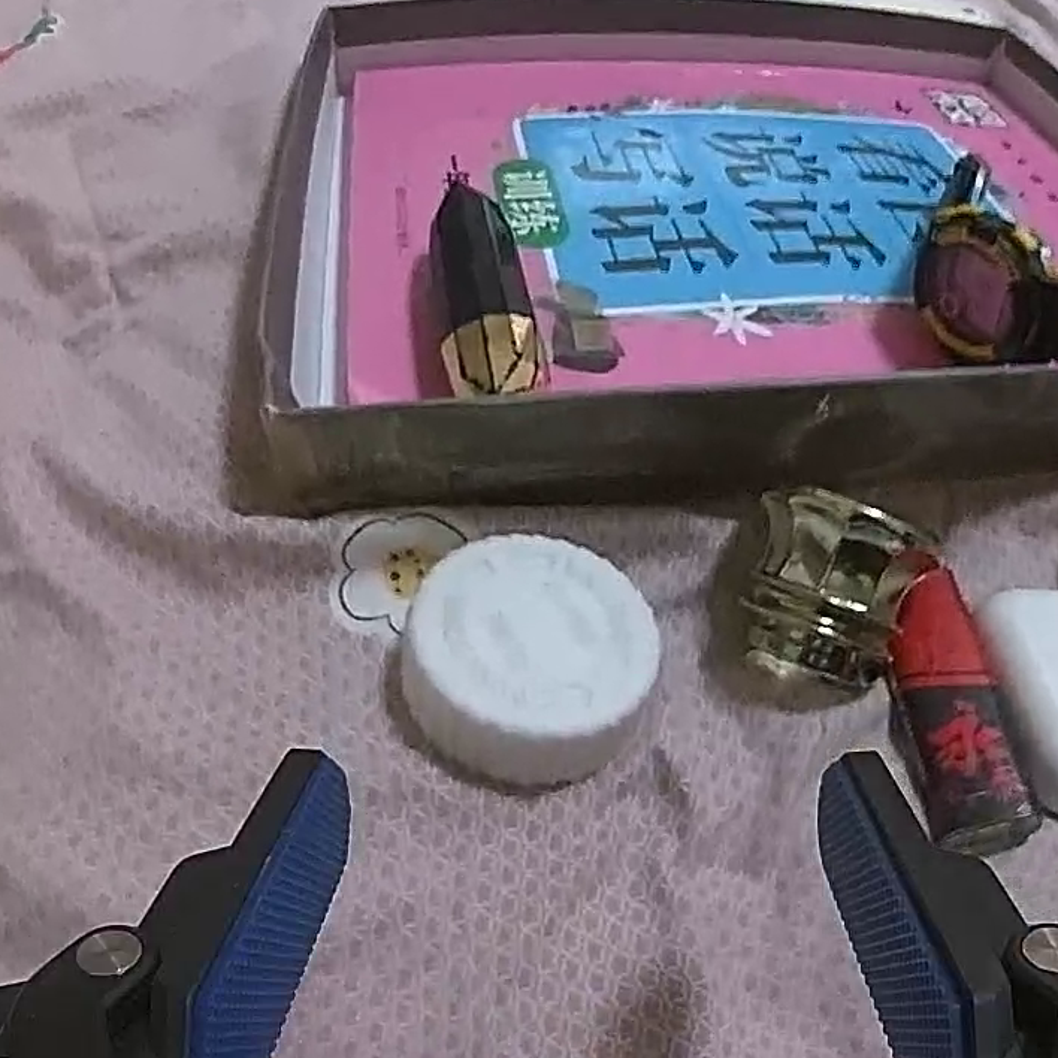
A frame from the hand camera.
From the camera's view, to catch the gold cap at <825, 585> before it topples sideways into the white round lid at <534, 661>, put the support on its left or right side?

Left

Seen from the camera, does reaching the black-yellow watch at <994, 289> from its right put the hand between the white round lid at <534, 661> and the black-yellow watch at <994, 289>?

No

